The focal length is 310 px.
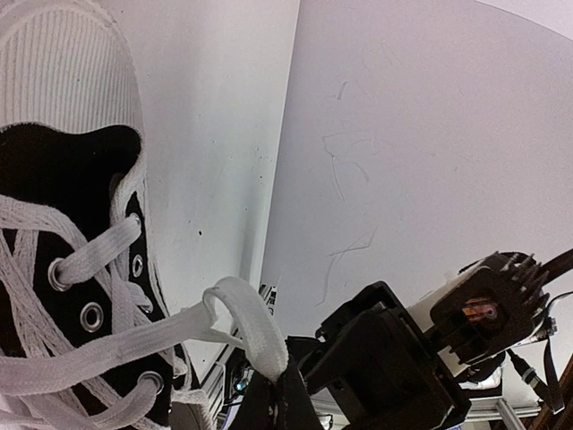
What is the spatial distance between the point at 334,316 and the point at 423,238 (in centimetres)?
49.9

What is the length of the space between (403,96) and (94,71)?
24.53 inches

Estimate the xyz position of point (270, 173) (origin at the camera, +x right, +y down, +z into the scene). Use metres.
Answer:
(-0.015, -0.067, 0.562)

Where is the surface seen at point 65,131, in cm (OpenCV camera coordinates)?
(-6.0, -2.2, 7.0)

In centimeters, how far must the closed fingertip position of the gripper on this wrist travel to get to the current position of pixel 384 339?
7.0

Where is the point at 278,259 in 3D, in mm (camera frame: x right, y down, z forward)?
(0, 107, 652)

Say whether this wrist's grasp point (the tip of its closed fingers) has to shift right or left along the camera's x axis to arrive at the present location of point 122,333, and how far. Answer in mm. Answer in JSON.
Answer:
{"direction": "left", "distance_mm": 46}

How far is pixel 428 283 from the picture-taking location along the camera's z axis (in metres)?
0.610

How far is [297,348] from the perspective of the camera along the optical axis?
18.32 inches

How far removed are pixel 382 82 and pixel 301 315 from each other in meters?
0.544

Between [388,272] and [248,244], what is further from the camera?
[388,272]

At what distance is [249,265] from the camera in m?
0.506

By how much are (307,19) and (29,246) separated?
2.271 feet

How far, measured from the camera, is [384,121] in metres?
0.586

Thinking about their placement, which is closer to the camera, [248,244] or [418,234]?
[248,244]

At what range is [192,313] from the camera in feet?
0.298

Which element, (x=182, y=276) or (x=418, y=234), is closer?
(x=182, y=276)

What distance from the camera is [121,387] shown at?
7.1cm

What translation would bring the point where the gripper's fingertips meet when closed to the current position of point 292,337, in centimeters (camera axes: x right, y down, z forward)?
(2.4, 17.5, 41.7)

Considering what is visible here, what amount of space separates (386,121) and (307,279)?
375mm

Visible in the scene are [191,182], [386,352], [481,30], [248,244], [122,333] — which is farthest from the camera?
[481,30]

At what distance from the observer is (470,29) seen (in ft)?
1.713

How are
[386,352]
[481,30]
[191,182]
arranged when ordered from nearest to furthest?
[386,352] < [191,182] < [481,30]

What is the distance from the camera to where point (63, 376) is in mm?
55

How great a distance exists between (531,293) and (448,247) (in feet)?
1.942

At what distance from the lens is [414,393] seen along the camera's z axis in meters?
0.122

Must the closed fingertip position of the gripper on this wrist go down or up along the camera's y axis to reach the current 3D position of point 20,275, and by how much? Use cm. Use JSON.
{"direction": "up", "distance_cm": 3.7}
